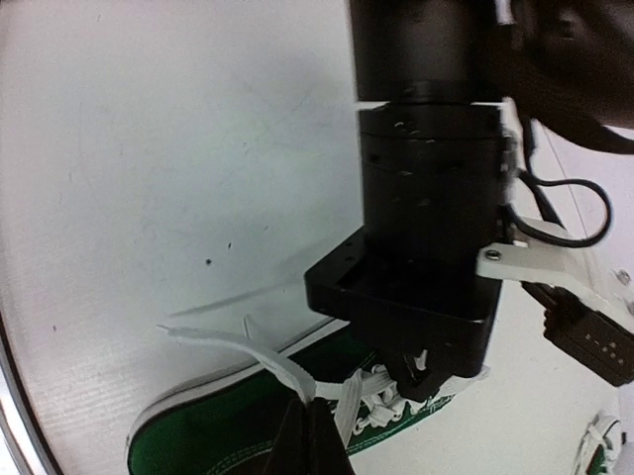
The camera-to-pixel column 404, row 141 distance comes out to 10.0 cm.
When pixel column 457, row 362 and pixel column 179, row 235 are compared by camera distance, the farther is pixel column 179, row 235.
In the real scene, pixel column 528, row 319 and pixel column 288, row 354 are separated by 28.4 cm, point to point.
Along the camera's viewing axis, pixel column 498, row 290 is 10.4 cm out.
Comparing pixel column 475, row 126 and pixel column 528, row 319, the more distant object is pixel column 528, row 319.
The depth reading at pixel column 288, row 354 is 20.0 cm.
